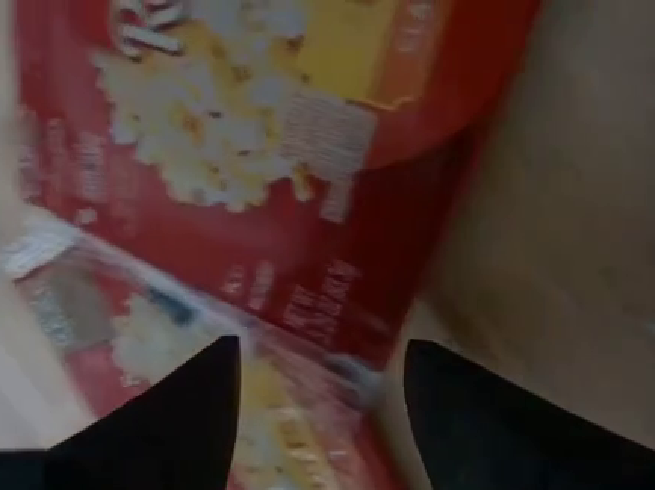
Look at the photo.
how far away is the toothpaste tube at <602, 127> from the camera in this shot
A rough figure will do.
I'd need a view that shows the toothpaste tube, and this one doesn't.
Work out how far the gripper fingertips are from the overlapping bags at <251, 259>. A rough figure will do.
0.03 meters
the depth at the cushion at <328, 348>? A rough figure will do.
This image doesn't seem to have a cushion in it.
